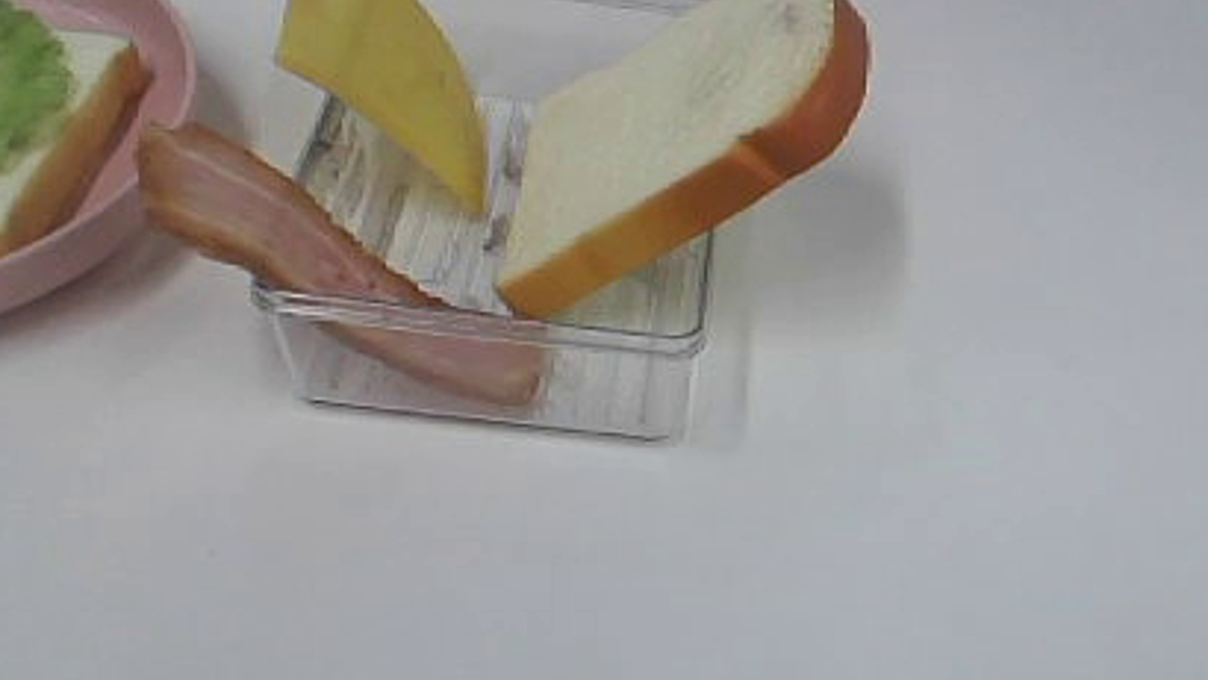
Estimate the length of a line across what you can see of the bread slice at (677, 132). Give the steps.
Actual size ≈ 13.1 cm
Endpoints: (507, 237), (861, 20)
Apparent size = √((861 - 507)² + (237 - 20)²) = 415 px
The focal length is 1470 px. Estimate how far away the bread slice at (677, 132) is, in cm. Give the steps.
Distance from the camera = focal length × actual size / apparent size = 1470 × 13.1 / 415 = 46.4 cm
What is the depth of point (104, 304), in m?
0.478
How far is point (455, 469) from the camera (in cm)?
44.6
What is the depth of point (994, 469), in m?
0.464
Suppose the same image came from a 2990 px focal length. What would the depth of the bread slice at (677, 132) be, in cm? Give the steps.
Distance from the camera = focal length × actual size / apparent size = 2990 × 13.1 / 415 = 94.4 cm
